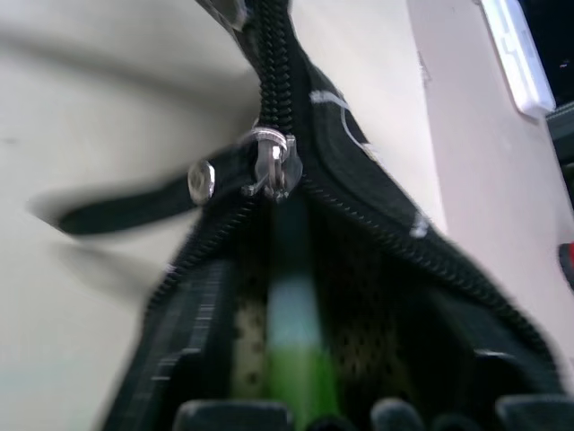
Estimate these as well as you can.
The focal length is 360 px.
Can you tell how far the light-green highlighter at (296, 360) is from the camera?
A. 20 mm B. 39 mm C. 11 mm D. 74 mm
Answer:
D
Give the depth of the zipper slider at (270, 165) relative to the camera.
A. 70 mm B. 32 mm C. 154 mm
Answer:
A
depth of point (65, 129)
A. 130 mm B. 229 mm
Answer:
A
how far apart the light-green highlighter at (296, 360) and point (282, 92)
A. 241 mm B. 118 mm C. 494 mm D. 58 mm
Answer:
D
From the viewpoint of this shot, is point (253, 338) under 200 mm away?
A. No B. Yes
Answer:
B
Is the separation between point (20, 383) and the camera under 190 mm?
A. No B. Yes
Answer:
B
